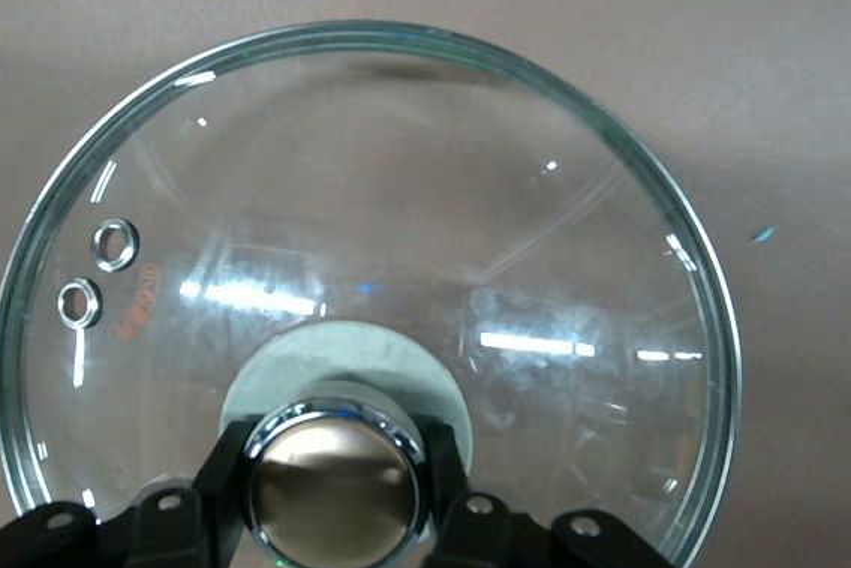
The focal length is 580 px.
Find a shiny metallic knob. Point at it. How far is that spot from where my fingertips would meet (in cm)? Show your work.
Where the fingertips would meet: at (339, 474), depth ≈ 16.4 cm
Shiny metallic knob: at (333, 487), depth ≈ 13.7 cm
Forward = object depth - fingertip depth = 13.7 - 16.4 = -2.7 cm
Right of the fingertips ≈ 0.0 cm
Down from the fingertips ≈ -0.7 cm
Straight-line distance = √(forward² + right² + down²) = √((-2.7)² + 0.0² + (-0.7)²) = 2.8 cm
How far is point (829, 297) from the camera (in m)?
0.239
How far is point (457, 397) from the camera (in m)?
0.164
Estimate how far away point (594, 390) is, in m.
0.239
